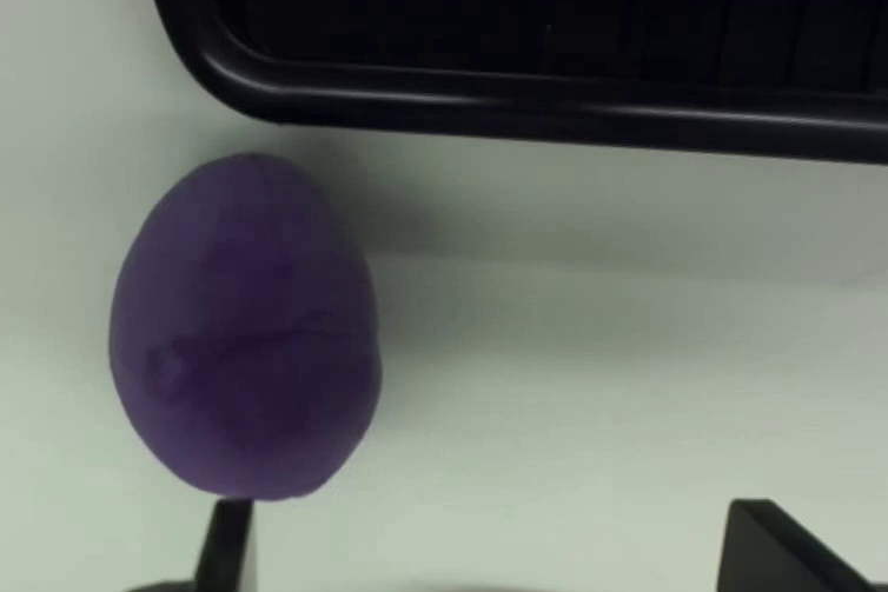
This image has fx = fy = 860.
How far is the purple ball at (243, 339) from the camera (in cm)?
20.7
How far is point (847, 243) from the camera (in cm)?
22.5
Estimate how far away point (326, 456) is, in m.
0.200
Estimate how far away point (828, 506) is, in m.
0.239
